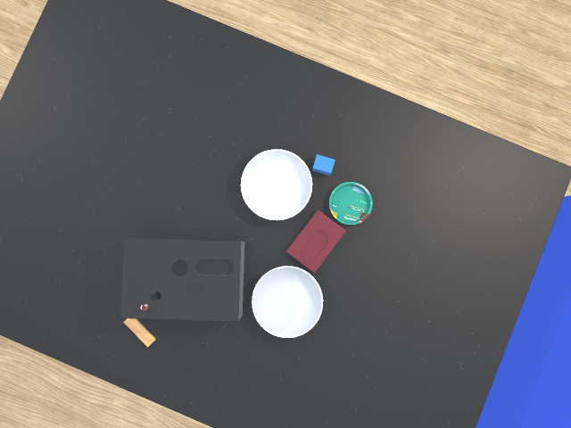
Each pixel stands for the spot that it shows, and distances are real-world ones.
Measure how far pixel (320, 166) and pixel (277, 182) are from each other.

around 8.7 centimeters

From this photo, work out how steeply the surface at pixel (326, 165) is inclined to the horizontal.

around 1°

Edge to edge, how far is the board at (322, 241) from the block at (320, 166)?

around 7.0 centimeters

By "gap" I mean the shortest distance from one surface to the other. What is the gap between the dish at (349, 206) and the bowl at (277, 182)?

around 4.0 centimeters

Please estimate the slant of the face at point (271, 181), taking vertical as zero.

around 90°

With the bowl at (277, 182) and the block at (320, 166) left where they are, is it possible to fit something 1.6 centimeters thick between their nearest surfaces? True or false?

false

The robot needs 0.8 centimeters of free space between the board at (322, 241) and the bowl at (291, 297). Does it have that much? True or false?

true

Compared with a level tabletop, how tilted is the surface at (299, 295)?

around 0°

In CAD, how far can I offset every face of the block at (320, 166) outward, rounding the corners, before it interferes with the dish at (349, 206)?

around 2.5 centimeters

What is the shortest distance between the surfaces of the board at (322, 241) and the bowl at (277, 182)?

around 2.8 centimeters

